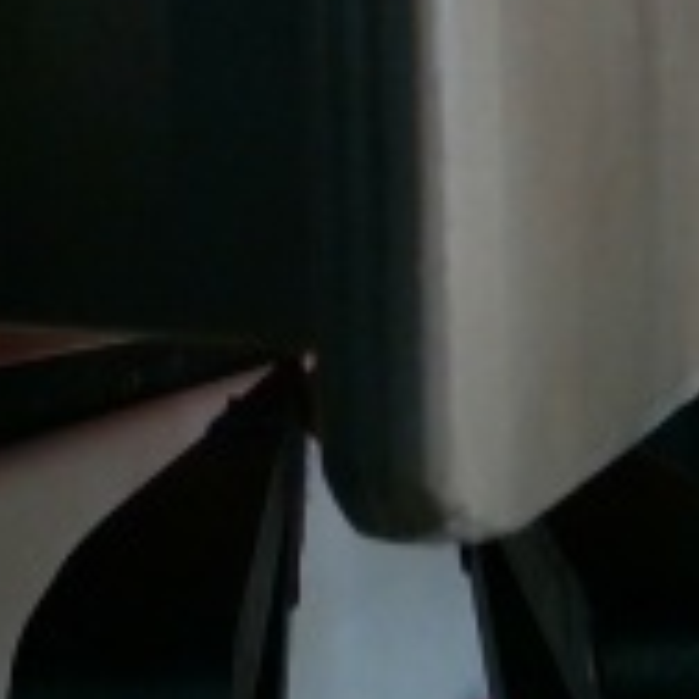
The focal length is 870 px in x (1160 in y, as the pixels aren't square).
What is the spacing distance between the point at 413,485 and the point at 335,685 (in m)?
0.154

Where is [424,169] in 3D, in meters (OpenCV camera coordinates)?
(0.005, -0.009, 0.057)

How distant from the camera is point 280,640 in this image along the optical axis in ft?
0.384

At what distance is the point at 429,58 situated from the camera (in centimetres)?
5.7

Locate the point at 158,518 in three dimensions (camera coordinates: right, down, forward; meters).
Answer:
(-0.020, 0.013, 0.092)

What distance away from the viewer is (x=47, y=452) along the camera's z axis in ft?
0.475

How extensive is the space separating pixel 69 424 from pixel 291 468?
49mm

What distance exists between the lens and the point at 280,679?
4.58 inches

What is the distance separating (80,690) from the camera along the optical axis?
7.2 centimetres

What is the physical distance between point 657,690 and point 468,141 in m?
0.039

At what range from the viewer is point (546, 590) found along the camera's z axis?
8.5cm

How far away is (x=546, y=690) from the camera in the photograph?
112 mm

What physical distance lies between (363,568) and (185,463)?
0.113m

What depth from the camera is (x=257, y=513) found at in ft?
0.306

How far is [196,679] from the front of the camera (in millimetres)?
73

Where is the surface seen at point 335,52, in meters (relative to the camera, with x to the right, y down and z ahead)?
(-0.001, -0.015, 0.059)
